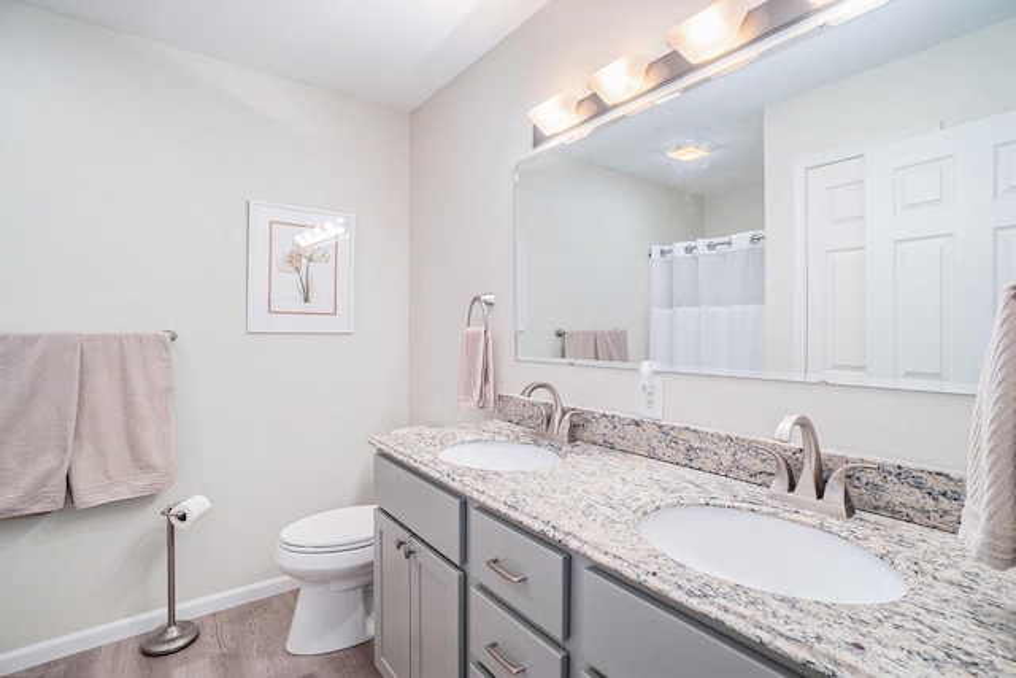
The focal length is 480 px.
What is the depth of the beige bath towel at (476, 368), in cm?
198.5
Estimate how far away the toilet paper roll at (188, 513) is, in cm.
189.6
